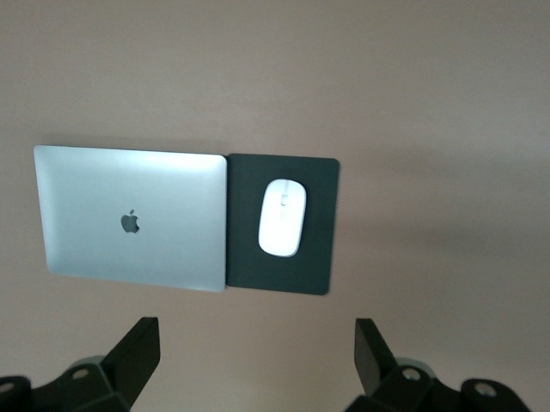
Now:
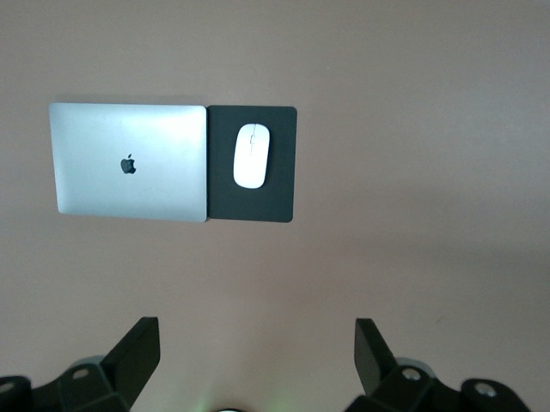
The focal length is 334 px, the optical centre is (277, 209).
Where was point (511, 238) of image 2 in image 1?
out of view
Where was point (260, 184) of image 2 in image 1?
[292, 252]
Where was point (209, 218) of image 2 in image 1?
[227, 286]
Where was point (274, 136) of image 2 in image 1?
[311, 194]
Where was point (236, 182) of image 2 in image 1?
[262, 248]
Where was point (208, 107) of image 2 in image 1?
[228, 156]
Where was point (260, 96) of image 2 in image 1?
[295, 145]
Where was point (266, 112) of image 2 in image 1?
[302, 164]
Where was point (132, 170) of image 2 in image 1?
[135, 228]
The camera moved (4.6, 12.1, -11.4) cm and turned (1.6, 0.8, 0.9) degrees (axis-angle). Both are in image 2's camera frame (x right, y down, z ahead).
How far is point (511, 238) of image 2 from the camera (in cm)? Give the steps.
In image 1: out of view, so can't triangulate
Estimated depth ~ 58.9 cm
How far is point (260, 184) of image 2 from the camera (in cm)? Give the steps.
In image 1: (292, 252)
Lens distortion: small
Corrected for the turn = (292, 252) rotated by (-1.6, -0.8, -0.9) degrees = (288, 261)
Parallax in y = 261 - 184 = 77 px
Pixels from centre = 261 - 209 = 52 px
Depth = (focal length * move down - pixels from centre * move ahead) / parallax = (334 * 12.1 - 52 * (-11.4)) / 77 = (4041.4 - (-592.8)) / 77 = 4634.2 / 77 = 60.2 cm
